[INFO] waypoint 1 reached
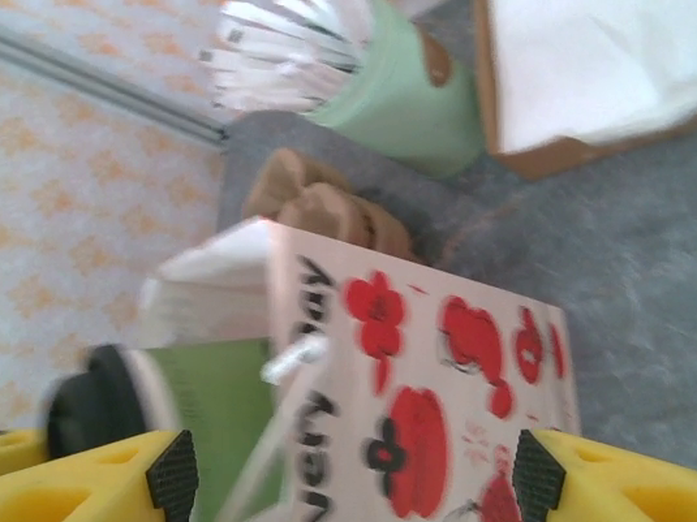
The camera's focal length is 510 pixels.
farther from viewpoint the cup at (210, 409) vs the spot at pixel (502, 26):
The spot at pixel (502, 26).
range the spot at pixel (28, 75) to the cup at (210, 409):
29 inches.
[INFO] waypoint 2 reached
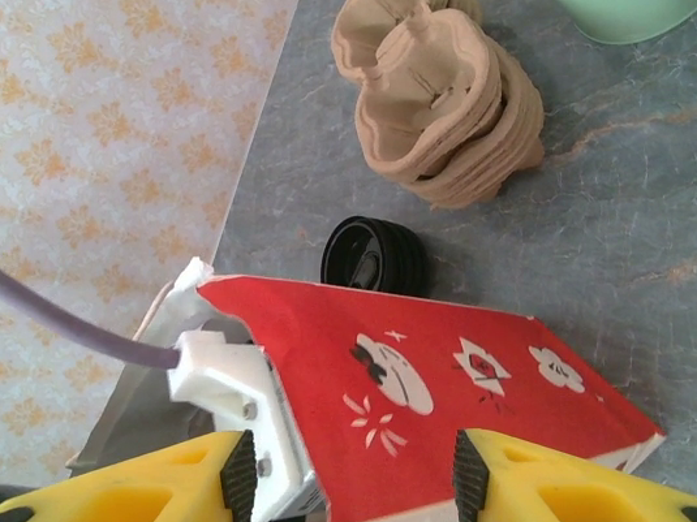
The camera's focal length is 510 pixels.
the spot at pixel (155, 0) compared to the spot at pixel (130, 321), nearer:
The spot at pixel (155, 0).
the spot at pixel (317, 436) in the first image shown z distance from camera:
7 inches.
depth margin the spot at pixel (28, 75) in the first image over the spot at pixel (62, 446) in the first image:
21 inches.
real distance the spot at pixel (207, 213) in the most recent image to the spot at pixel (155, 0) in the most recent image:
12 inches.
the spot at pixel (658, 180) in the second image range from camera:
13 inches.
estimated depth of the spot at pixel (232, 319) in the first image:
11 inches.
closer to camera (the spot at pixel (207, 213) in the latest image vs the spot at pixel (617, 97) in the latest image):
The spot at pixel (617, 97) in the latest image.
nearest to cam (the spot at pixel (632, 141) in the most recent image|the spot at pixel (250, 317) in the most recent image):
The spot at pixel (250, 317) in the most recent image.
